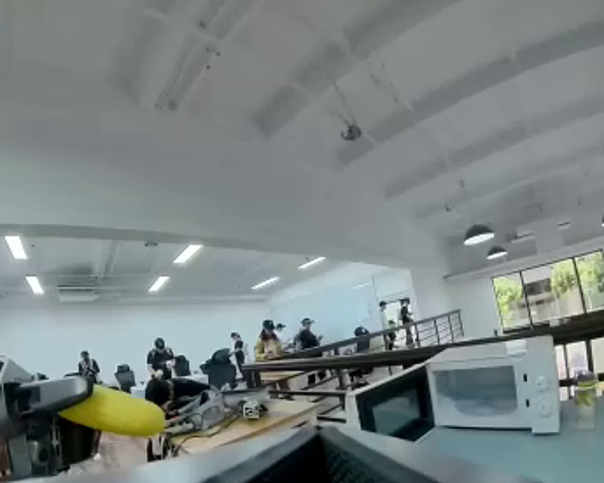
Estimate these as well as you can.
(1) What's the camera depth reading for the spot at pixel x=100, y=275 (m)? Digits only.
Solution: 5.21
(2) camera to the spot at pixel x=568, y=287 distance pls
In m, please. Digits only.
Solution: 4.59
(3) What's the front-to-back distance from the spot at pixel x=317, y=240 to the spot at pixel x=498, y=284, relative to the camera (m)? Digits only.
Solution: 2.37
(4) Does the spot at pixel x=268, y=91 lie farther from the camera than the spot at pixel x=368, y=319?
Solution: no
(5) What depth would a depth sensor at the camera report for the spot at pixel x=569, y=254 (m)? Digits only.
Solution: 4.56
